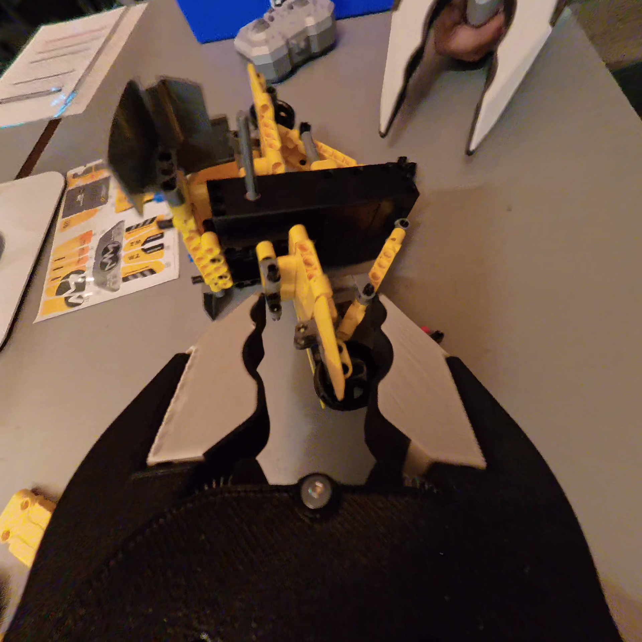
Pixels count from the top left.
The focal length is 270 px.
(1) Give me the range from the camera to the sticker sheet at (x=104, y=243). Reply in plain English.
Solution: Somewhere near 0.246 meters.
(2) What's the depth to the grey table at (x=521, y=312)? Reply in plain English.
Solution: Close to 0.162 meters.
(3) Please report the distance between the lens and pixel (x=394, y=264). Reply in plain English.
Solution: Looks like 0.188 meters.
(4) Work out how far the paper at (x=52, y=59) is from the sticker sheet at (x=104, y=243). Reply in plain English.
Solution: It's about 0.446 meters.
